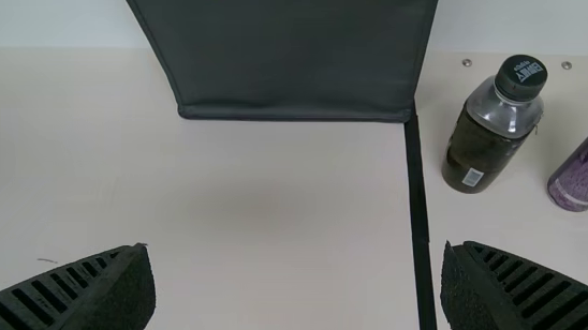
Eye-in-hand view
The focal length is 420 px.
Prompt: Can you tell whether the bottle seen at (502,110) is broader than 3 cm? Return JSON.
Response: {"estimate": true}

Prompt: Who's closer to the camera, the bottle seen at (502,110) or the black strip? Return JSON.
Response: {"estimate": "bottle"}

